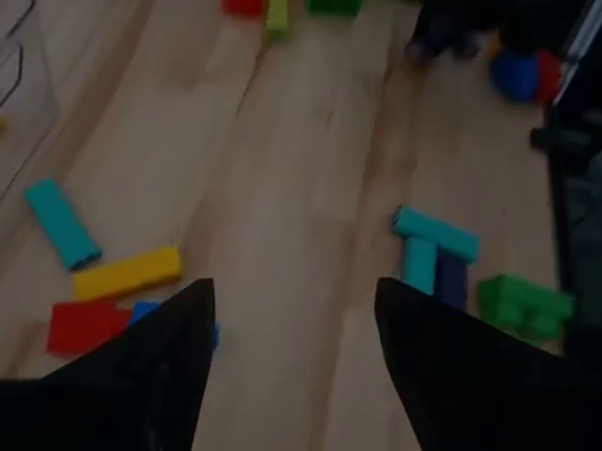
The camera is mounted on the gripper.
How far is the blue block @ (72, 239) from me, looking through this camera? I'd estimate 29.9 centimeters.
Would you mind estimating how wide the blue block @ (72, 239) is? 2.4 centimeters or so.
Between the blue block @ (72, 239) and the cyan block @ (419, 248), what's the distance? I get 27.9 centimeters.
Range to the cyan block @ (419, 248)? I'd estimate 34.7 centimeters.
